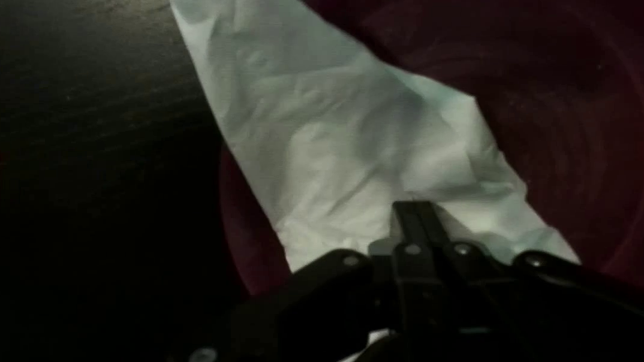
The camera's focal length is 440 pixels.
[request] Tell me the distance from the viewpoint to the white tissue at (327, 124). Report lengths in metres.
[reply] 0.166
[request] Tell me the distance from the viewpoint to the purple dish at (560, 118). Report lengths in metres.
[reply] 0.167
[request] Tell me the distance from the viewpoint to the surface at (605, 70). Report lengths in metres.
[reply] 0.161
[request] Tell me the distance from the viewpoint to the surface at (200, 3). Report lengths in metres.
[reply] 0.155
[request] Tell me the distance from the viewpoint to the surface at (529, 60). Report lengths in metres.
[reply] 0.162
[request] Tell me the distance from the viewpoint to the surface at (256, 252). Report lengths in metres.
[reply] 0.180
